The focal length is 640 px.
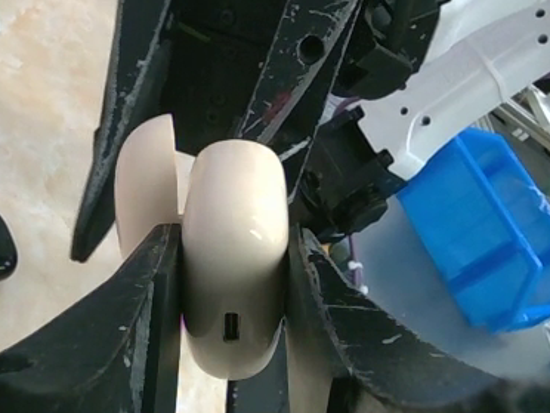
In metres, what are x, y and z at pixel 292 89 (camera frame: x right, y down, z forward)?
(0.005, -0.036, 0.193)

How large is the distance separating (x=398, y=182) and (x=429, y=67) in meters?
0.099

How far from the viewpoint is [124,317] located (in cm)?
9.1

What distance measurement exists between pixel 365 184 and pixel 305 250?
410 mm

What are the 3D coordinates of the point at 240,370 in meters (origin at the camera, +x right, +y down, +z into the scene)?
(-0.008, 0.035, 0.139)

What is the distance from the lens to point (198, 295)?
129mm

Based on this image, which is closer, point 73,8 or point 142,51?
point 142,51

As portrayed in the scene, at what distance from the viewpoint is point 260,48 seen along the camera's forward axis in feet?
0.713

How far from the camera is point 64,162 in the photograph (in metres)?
0.512

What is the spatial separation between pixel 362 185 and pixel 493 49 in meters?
0.144

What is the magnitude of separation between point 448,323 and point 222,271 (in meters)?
0.675

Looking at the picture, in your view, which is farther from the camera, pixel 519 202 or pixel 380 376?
pixel 519 202

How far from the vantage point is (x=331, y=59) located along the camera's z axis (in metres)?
0.206

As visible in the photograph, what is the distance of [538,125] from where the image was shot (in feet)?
5.031

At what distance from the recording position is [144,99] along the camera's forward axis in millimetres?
188

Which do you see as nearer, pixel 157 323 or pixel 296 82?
pixel 157 323

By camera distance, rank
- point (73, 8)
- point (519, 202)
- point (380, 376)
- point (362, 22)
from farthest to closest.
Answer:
1. point (519, 202)
2. point (73, 8)
3. point (362, 22)
4. point (380, 376)

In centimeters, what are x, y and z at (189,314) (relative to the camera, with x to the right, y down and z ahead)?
(-1.8, 2.2, 13.3)

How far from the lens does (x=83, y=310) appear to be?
9.5 centimetres

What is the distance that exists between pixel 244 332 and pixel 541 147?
1.732 meters

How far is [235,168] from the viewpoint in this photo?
0.437 ft

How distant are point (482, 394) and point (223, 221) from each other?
0.296 ft

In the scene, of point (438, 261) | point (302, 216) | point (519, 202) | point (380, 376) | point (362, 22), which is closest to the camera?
point (380, 376)
